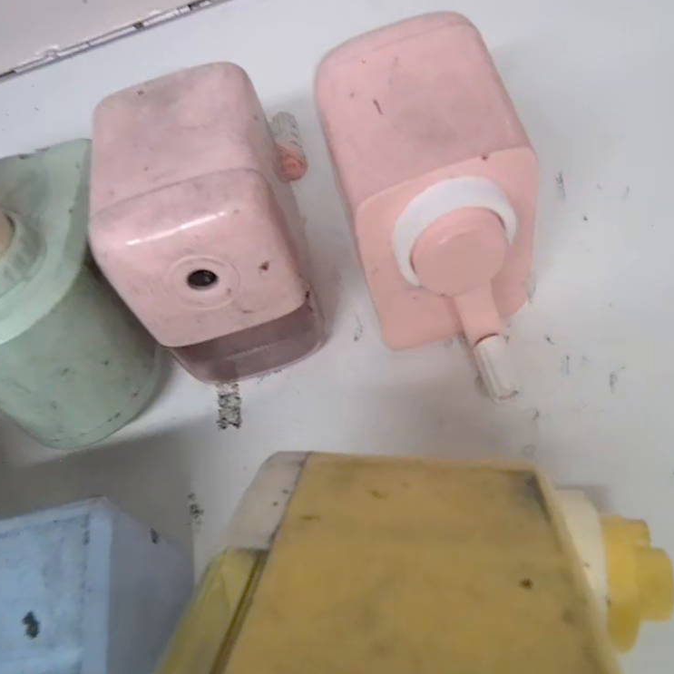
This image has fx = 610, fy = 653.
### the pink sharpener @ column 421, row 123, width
5.3 centimeters

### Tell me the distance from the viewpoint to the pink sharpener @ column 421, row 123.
16.9 centimeters

